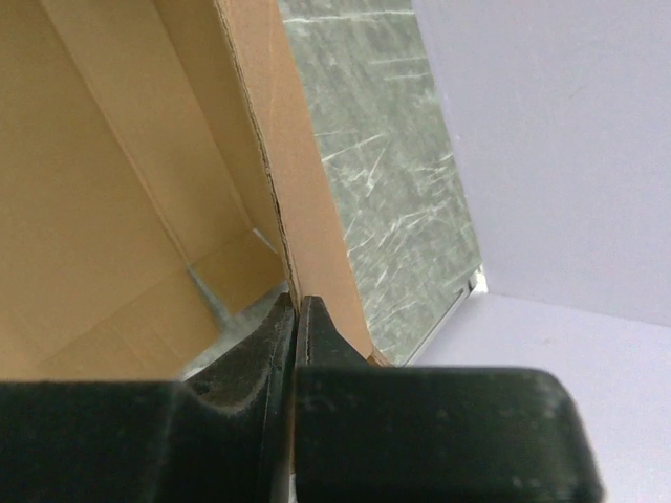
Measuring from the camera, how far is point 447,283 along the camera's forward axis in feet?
1.87

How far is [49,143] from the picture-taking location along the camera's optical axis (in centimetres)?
26.0

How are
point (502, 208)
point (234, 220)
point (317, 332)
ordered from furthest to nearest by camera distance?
point (502, 208) > point (234, 220) > point (317, 332)

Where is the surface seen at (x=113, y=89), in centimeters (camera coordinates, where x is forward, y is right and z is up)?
(27.7, -13.9, 10.1)

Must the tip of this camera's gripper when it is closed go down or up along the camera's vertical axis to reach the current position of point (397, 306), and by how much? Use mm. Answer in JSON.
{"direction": "down", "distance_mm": 43}

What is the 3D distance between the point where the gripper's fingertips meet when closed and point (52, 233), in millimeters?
201

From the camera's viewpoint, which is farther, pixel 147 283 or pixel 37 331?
pixel 147 283

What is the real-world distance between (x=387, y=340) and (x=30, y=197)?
14.28 inches

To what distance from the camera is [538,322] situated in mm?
581

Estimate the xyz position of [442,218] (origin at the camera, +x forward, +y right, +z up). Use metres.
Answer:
(0.547, 0.127, 0.039)

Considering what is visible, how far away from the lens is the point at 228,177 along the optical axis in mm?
344

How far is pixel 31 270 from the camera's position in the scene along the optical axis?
0.860 feet

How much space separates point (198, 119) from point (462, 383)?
12.64 inches

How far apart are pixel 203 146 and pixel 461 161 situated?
0.34 m

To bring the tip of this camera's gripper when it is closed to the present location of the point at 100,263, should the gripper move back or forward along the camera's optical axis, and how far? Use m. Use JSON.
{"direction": "forward", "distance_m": 0.138}

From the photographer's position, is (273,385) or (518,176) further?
(518,176)

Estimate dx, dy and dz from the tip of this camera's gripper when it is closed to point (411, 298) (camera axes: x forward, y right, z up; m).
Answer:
(0.374, 0.097, -0.035)

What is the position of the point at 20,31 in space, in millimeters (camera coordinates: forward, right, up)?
(243, -175, 122)

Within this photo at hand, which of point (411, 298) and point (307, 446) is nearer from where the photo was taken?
point (307, 446)

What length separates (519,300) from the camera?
62.3 centimetres

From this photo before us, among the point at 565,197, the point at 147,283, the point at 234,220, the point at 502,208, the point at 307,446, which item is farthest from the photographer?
the point at 502,208

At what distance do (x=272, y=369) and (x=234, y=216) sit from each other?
0.919ft

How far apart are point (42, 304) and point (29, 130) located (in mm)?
103

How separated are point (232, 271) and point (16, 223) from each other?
14.5 centimetres

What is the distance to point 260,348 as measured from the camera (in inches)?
3.75

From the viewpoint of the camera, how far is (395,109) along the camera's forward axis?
467 mm

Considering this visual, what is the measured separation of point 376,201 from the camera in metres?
0.46
